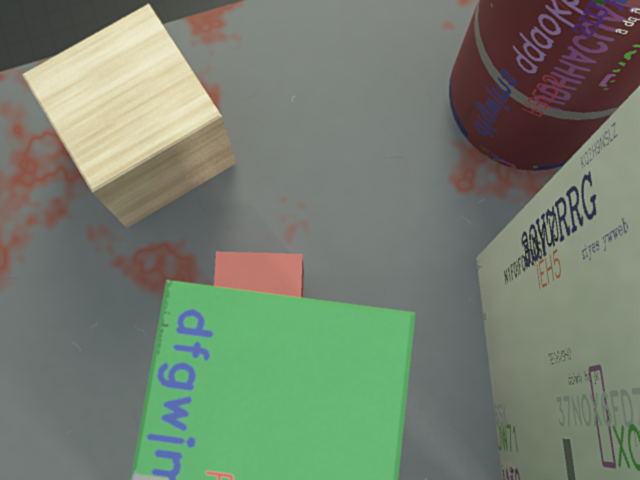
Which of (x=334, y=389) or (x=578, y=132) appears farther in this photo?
(x=578, y=132)

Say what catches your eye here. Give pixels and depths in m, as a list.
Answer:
- cube (133, 116): 0.271 m

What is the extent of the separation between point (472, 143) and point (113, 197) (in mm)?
142

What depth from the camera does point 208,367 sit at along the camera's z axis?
0.418ft

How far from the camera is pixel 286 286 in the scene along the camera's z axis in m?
0.28

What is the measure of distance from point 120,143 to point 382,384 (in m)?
0.17

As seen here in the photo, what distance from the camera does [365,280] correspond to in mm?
310

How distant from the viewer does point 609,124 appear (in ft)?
0.56

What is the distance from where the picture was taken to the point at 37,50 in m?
1.11

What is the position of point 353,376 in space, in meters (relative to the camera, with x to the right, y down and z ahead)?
(0.005, 0.022, 0.127)

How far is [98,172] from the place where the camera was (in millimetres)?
266

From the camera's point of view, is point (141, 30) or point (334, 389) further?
point (141, 30)

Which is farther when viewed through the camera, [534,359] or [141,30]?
[141,30]

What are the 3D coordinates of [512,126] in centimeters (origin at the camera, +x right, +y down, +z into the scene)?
(6.9, -4.1, 28.1)

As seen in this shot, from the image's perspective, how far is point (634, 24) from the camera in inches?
7.89

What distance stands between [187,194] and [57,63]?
0.07 m

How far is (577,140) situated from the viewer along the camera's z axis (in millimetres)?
283

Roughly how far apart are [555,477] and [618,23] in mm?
127
